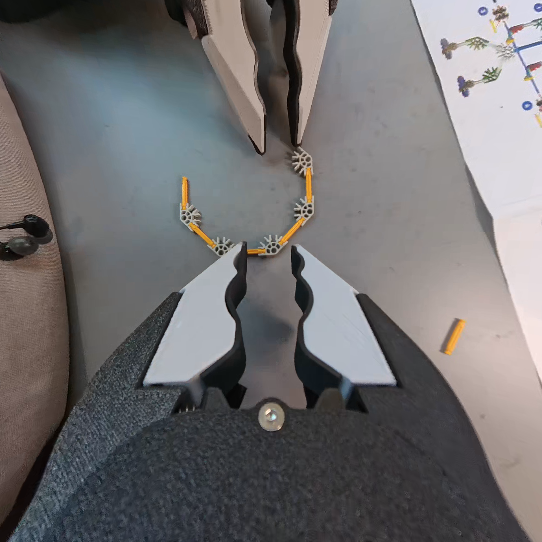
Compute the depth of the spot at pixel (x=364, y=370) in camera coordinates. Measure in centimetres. 6.6
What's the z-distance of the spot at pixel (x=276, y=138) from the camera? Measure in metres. 0.171
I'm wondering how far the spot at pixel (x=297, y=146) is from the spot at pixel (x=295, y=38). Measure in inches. 2.2
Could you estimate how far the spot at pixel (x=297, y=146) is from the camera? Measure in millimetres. 167
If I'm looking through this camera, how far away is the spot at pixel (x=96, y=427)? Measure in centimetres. 5.3
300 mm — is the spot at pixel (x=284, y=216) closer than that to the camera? Yes
